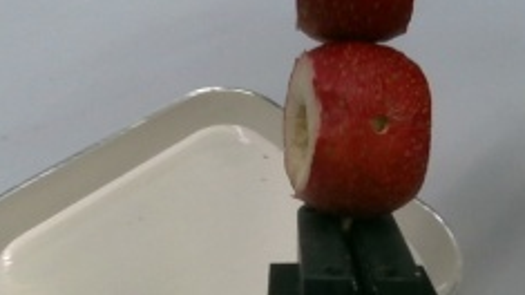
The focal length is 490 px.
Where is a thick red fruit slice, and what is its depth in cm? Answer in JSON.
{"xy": [358, 106], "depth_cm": 7.8}
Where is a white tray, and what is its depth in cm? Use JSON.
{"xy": [108, 262], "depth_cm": 19.2}
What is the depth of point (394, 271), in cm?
8.0
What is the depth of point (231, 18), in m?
0.31
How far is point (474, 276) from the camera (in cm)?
19.8
